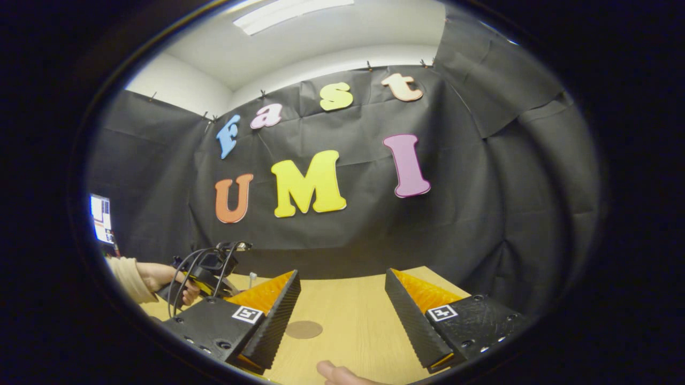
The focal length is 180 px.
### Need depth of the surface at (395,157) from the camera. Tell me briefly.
The estimated depth of the surface at (395,157) from the camera is 68.2 cm.

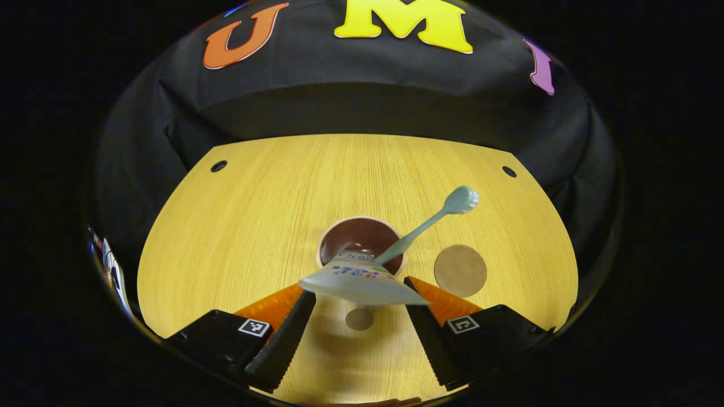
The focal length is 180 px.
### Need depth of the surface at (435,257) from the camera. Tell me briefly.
The estimated depth of the surface at (435,257) from the camera is 23.4 cm.

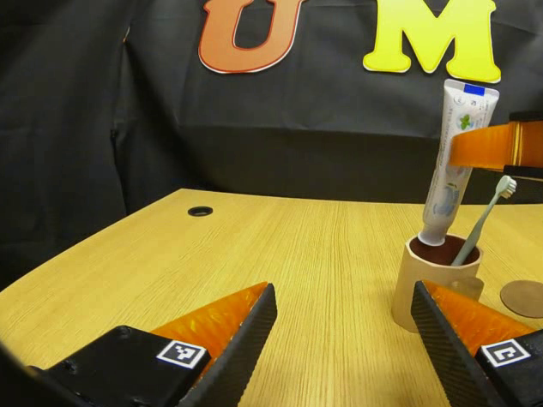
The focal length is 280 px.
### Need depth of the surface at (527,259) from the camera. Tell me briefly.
The estimated depth of the surface at (527,259) from the camera is 27.4 cm.

